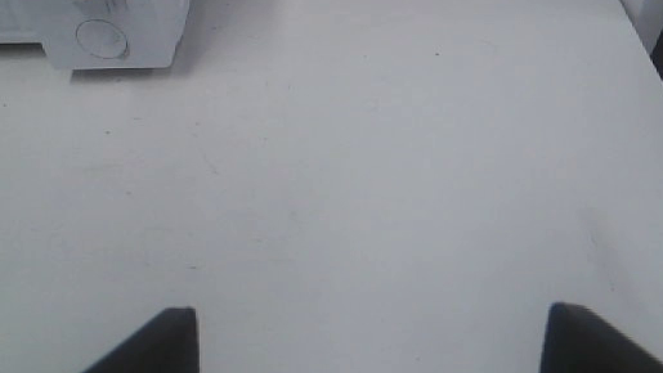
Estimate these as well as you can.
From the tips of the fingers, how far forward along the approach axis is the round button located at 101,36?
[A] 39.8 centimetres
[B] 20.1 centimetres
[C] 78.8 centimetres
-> [A]
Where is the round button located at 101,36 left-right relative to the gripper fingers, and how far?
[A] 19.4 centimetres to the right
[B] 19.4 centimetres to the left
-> [B]
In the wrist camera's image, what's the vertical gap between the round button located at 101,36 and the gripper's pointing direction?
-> 0.3 centimetres up
